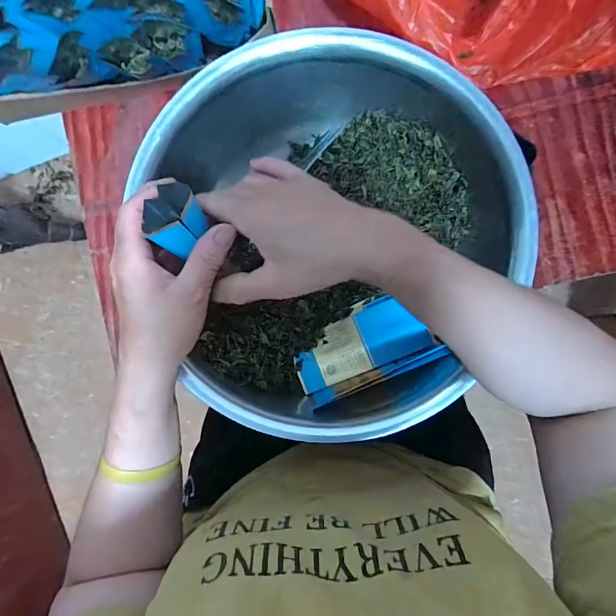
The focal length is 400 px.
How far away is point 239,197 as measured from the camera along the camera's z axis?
11.12 inches

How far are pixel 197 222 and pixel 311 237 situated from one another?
86mm

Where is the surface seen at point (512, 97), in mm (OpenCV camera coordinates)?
(220, -226, 425)

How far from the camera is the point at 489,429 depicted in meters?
0.486

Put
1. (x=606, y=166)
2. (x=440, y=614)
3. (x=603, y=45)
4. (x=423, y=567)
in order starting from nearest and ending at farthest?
1. (x=440, y=614)
2. (x=423, y=567)
3. (x=603, y=45)
4. (x=606, y=166)

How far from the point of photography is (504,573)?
0.734 ft

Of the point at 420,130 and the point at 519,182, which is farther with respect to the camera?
the point at 420,130

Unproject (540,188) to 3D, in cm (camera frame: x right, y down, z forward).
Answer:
(25.2, -12.9, 42.9)

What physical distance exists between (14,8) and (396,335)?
41.8cm

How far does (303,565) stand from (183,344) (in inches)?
6.50

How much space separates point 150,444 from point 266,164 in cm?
24.1

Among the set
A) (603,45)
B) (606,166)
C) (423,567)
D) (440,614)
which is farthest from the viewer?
(606,166)

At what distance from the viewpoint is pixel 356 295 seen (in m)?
0.391

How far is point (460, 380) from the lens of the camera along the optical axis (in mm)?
323

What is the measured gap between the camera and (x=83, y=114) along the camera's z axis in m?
0.447

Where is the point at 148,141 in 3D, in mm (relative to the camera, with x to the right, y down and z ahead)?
(-134, -140, 332)

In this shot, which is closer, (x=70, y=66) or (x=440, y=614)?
(x=440, y=614)

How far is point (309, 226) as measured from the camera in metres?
0.265

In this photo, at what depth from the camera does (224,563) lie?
0.244m

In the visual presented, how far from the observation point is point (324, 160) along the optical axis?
41.1cm

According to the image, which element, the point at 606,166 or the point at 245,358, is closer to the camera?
the point at 245,358

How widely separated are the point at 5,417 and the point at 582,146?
3.858ft

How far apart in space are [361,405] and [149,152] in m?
0.287
